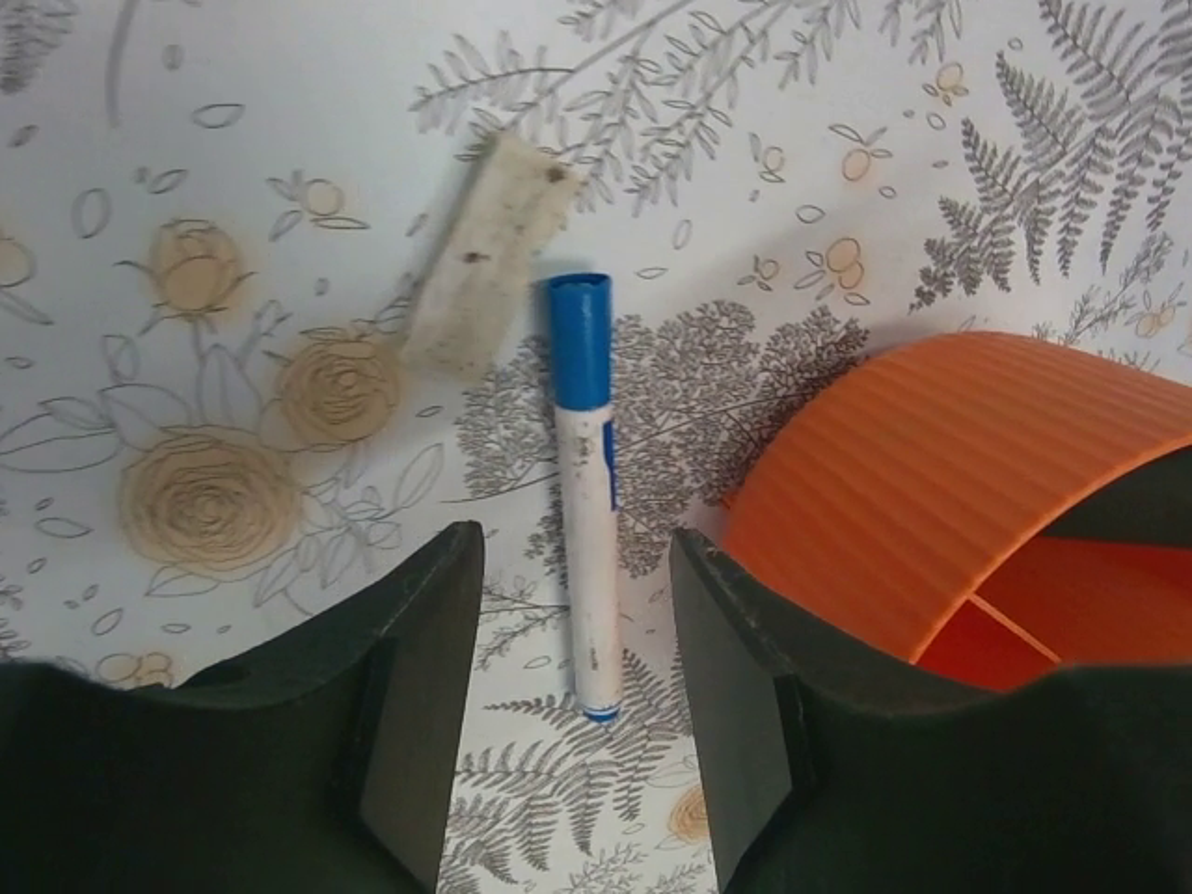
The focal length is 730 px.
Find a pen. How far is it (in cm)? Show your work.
Location: (593, 522)
Endpoints: (562, 498), (618, 496)
Apparent span = √((618 - 562)² + (498 - 496)²) = 56 px
Real span ≈ 1.6 cm
Depth = focal length · real span / apparent span = 730 · 1.6 / 56 = 20.9 cm
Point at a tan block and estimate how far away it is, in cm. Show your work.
Location: (488, 270)
Endpoints: (440, 369), (539, 150)
Apparent span = √((539 - 440)² + (369 - 150)²) = 240 px
Real span ≈ 5.2 cm
Depth = focal length · real span / apparent span = 730 · 5.2 / 240 = 15.8 cm
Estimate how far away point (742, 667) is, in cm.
8.5
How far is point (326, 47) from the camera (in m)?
0.14
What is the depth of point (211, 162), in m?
0.14
